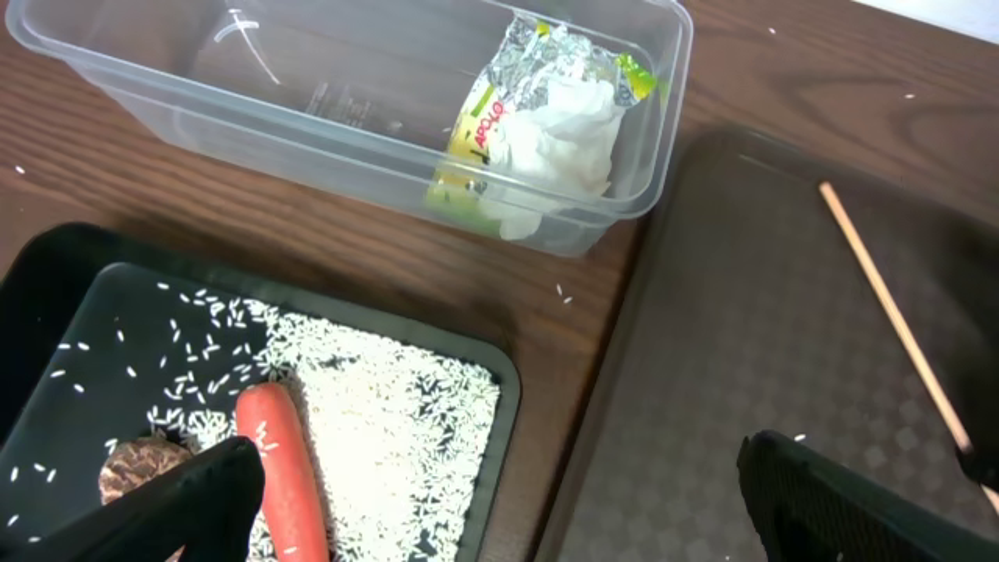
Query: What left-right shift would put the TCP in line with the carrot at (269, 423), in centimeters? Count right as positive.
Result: -11.8
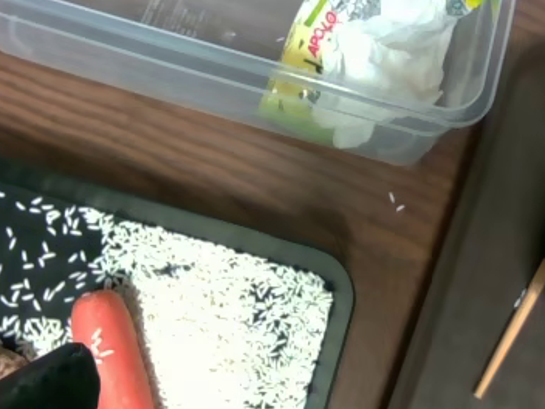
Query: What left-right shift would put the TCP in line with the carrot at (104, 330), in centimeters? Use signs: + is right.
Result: -11.8
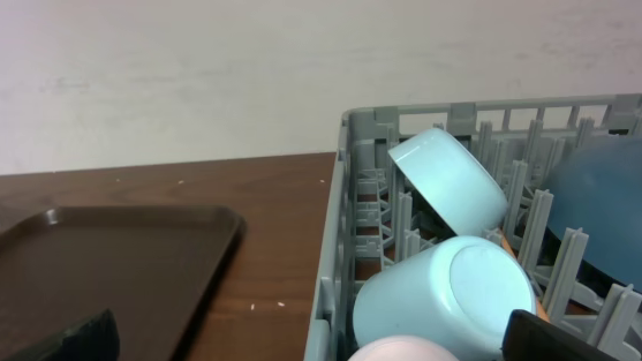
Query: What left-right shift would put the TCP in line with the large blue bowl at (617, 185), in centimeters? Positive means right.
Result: 21.3
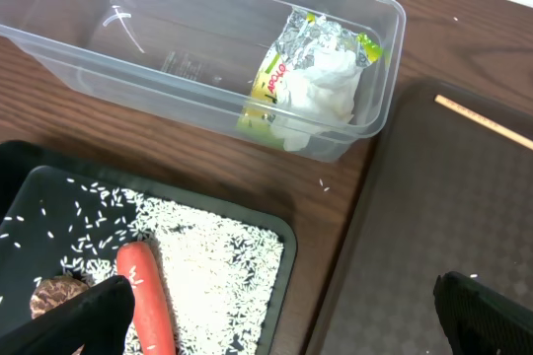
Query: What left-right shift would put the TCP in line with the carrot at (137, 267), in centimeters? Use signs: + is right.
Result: -11.8
